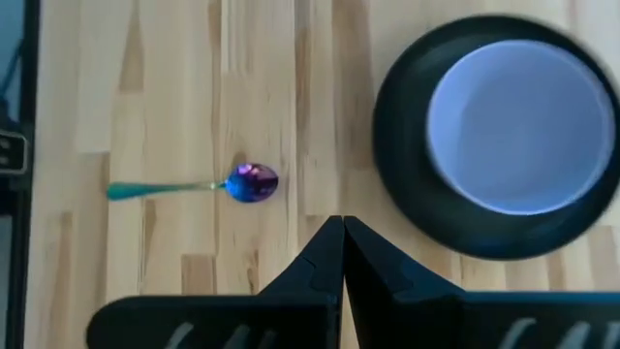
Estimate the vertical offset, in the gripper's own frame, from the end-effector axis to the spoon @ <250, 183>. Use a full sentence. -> The up/down move of the end effector in its own frame that lines it up with the spoon @ <250, 183> is 73 mm down.
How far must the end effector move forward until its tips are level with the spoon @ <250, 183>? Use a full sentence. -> Only counting the approach direction, the spoon @ <250, 183> is forward of the fingertip plane by 221 mm.
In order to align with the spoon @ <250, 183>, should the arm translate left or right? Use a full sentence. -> With the gripper as reference, the spoon @ <250, 183> sits to the left.
